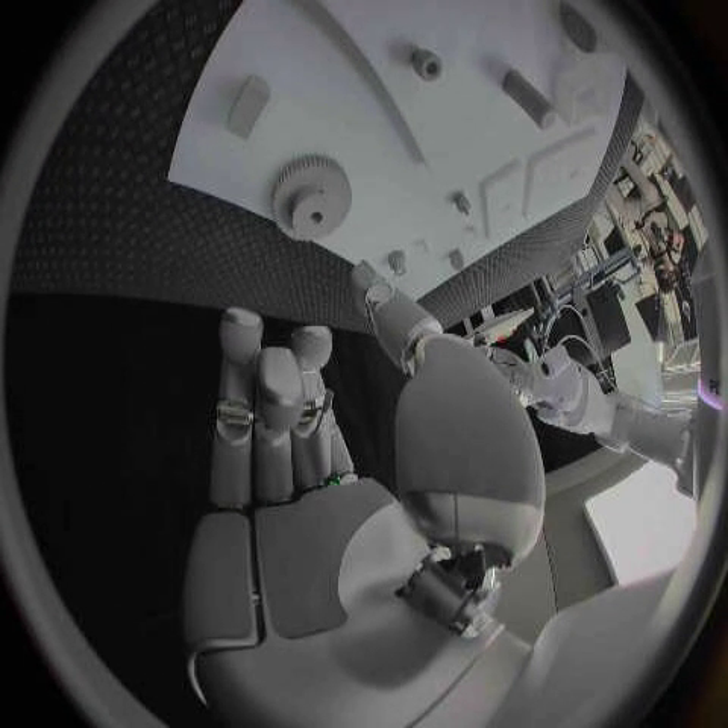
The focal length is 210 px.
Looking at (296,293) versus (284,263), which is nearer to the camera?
(284,263)

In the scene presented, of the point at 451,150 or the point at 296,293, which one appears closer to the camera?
the point at 451,150

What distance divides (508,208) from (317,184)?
0.777 feet

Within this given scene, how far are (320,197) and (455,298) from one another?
0.433 m

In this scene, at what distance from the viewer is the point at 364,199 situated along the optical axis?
0.507 feet

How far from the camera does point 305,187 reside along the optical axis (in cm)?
11.5

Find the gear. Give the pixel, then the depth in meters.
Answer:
(314,196), 0.117 meters

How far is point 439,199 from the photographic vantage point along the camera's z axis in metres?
0.171

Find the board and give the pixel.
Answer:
(379, 91)

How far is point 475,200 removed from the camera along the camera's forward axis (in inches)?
7.03

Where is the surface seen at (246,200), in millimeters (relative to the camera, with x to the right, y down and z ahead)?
(-82, -95, 117)

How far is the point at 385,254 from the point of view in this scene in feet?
0.761

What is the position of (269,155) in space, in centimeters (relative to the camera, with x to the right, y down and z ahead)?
(-5.7, -10.7, 9.7)

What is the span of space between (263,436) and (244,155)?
0.437 feet

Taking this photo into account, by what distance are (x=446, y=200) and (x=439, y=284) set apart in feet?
0.633

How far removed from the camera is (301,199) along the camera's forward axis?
0.380 feet

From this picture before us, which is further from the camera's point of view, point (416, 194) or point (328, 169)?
point (416, 194)

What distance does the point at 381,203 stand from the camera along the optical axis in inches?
6.42

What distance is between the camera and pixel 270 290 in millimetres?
220
